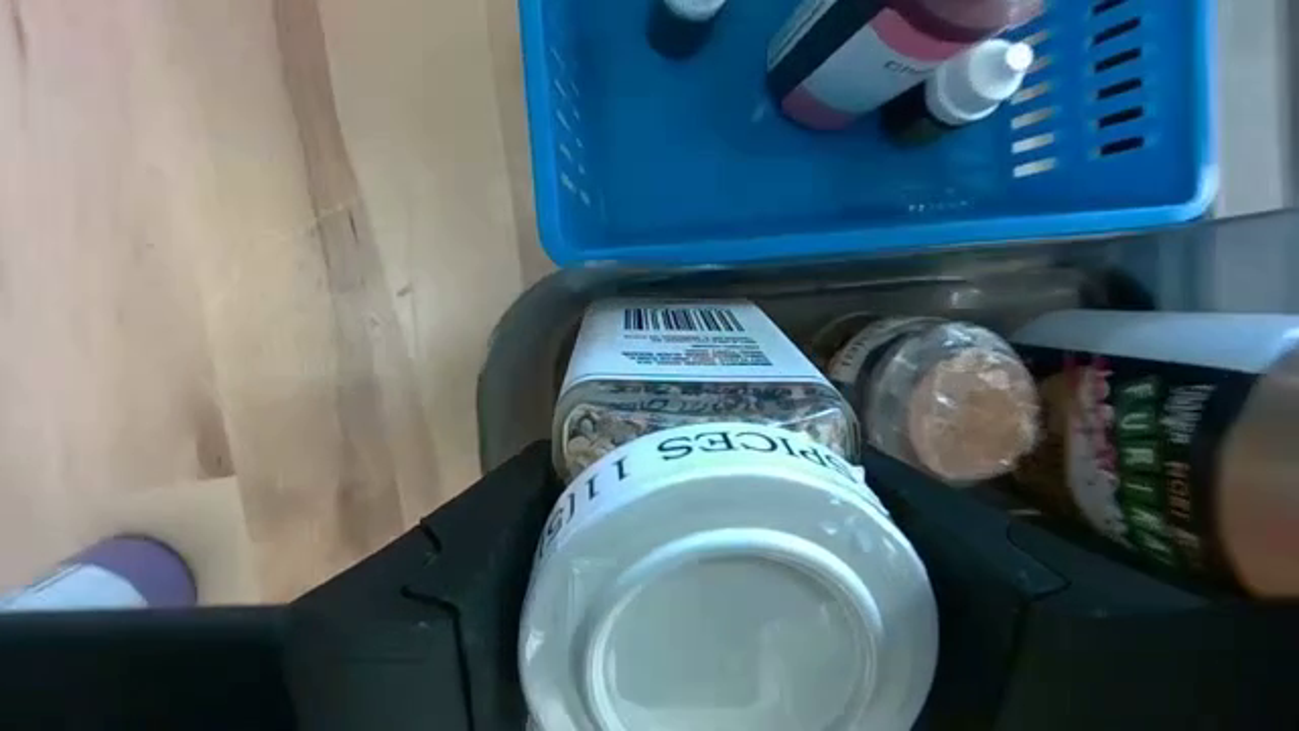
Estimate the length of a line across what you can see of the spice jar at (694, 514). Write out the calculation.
Actual span: about 3.5 cm
Endpoints: (549, 514), (890, 514)
Span in pixels = 890 - 549 = 341 px
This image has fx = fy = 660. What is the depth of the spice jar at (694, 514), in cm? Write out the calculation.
Distance = focal length * actual span / span in pixels = 660 * 3.5 / 341 = 6.8 cm
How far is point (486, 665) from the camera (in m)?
0.07
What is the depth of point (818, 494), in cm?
6.4
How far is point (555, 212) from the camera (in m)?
0.13
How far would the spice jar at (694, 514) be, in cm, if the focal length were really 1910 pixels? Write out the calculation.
Distance = focal length * actual span / span in pixels = 1910 * 3.5 / 341 = 19.6 cm
